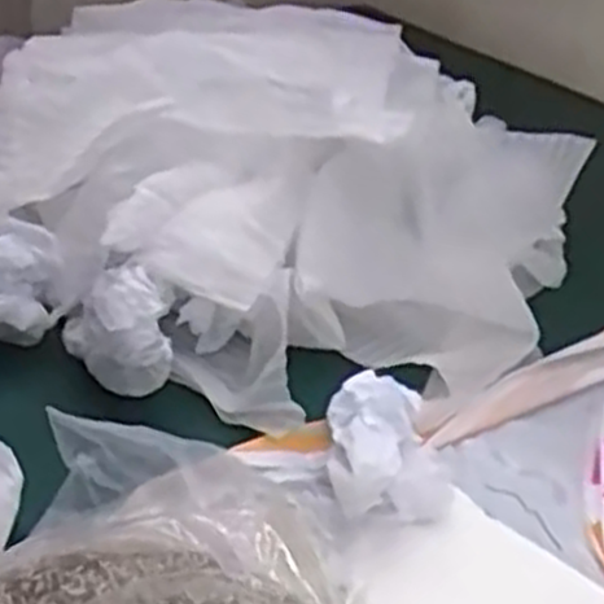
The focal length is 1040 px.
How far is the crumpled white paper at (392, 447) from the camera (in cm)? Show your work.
Opposite edges: (365, 370), (364, 515)
Real span ≈ 8.4 cm
Apparent span = √((365 − 364)² + (515 − 370)²) = 145 px
Distance from the camera = focal length × real span / apparent span = 1040 × 8.4 / 145 = 60.2 cm
